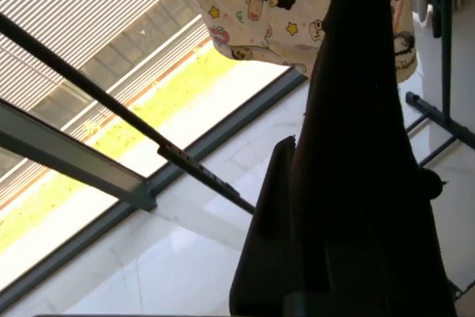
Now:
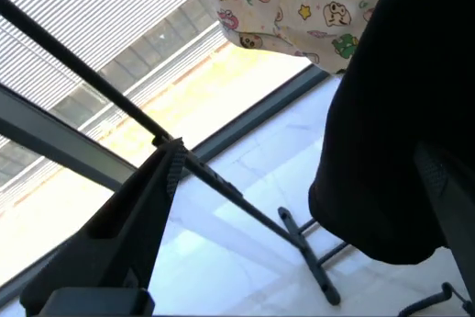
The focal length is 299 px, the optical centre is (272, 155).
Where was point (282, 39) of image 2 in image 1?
[271, 50]
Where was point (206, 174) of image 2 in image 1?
[206, 176]
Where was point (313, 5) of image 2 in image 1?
[299, 23]
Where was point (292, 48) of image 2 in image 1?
[280, 58]
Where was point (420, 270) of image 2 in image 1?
hidden
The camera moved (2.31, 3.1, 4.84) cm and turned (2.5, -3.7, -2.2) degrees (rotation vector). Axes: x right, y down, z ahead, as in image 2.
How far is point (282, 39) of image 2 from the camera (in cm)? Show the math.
In image 1: (271, 50)
Lens distortion: small
Corrected for the turn = (271, 50) rotated by (-2.5, 3.7, 2.2) degrees = (294, 65)
Parallax in y = 65 - 39 = 26 px
Pixels from centre = 65 - 155 = -90 px
Depth = (focal length * move down - pixels from centre * move ahead) / parallax = (299 * 3.1 - (-90) * 4.84) / 26 = (926.9 - (-435.6)) / 26 = 1362.5 / 26 = 52.4 cm
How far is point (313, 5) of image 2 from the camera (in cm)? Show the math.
In image 1: (299, 23)
Lens distortion: small
Corrected for the turn = (299, 23) rotated by (-2.5, 3.7, 2.2) degrees = (323, 39)
Parallax in y = 39 - 5 = 34 px
Pixels from centre = 39 - 155 = -116 px
Depth = (focal length * move down - pixels from centre * move ahead) / parallax = (299 * 3.1 - (-116) * 4.84) / 34 = (926.9 - (-561.44)) / 34 = 1488.34 / 34 = 43.8 cm
